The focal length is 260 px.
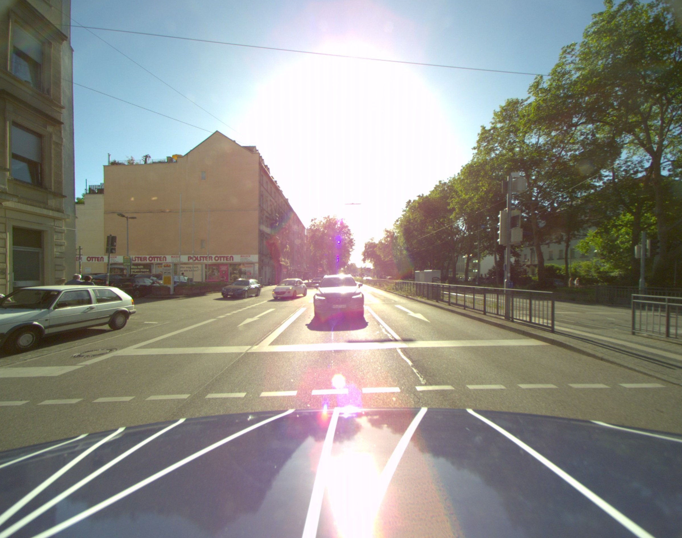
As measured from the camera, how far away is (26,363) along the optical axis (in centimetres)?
530

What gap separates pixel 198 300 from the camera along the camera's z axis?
18156 millimetres

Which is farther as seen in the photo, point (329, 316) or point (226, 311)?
point (226, 311)

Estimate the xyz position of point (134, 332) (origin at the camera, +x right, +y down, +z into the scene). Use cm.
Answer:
(-688, 211, 836)

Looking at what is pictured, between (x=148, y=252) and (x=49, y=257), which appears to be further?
(x=148, y=252)

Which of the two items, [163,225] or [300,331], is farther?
[163,225]

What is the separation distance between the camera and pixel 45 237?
9827 mm

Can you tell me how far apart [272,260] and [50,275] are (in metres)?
33.5

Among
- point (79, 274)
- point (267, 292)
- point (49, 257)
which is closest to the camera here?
point (49, 257)

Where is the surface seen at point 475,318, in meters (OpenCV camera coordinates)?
(4.62, 1.71, 8.89)

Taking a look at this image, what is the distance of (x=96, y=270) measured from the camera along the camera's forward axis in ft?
129

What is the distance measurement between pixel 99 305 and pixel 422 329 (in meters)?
10.0

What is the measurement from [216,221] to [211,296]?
2023cm

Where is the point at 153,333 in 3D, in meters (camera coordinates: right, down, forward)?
(-6.18, 2.12, 8.27)

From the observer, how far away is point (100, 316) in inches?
290

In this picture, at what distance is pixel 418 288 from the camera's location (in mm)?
16521

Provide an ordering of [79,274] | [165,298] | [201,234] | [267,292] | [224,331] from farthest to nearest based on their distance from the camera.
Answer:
[201,234] > [267,292] > [165,298] > [79,274] > [224,331]

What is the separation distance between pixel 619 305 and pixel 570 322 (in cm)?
955

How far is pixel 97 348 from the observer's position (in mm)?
6618

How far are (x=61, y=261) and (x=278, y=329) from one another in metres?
9.73

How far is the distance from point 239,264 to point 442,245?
4494 cm

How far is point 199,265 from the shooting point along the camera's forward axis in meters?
37.3

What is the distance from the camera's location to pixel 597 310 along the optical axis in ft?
37.7
